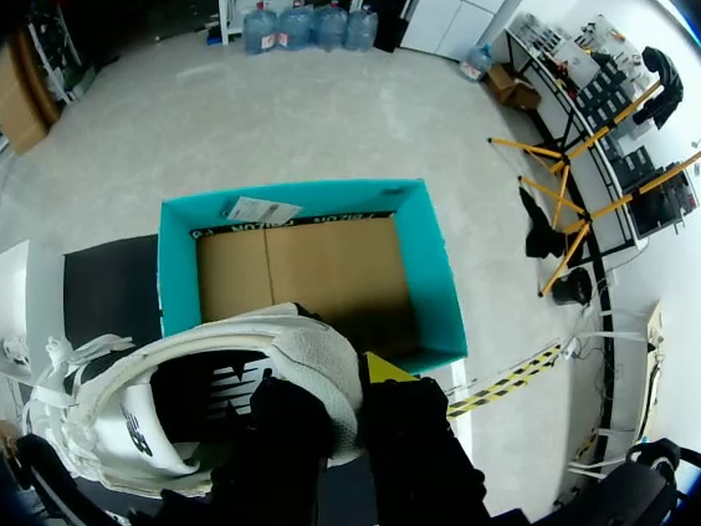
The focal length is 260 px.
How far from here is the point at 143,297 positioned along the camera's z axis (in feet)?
1.298

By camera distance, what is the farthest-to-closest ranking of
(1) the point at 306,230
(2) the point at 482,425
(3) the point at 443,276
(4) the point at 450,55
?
(4) the point at 450,55 > (2) the point at 482,425 > (1) the point at 306,230 > (3) the point at 443,276

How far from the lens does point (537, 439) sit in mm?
1262

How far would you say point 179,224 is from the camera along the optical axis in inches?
14.06

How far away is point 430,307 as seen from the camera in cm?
42.0

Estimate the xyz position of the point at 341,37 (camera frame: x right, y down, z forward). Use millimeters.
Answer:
(-84, -1978, 1685)

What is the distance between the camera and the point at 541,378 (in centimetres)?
138.0

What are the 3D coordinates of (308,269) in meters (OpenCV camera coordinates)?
(-0.075, 0.011, 0.472)

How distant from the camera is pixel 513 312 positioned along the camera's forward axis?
145.0cm

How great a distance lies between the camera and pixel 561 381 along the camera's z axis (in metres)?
1.414

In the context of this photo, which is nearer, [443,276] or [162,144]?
[443,276]

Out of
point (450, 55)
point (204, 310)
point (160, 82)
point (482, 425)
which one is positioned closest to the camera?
point (204, 310)

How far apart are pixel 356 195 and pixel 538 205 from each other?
205.9 centimetres

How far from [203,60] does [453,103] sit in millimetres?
2229

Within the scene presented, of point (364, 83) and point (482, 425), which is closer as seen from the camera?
point (482, 425)

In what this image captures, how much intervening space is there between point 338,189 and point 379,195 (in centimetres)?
7.7

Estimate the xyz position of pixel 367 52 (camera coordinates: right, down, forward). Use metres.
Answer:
(0.152, -1.917, 1.837)

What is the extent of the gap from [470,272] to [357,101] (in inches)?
54.55

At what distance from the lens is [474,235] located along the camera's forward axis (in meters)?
1.516

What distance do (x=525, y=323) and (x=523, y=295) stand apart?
7.70 inches

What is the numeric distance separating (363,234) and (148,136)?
5.878 feet

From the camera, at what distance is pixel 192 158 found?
1.275m

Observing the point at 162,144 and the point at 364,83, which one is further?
the point at 364,83
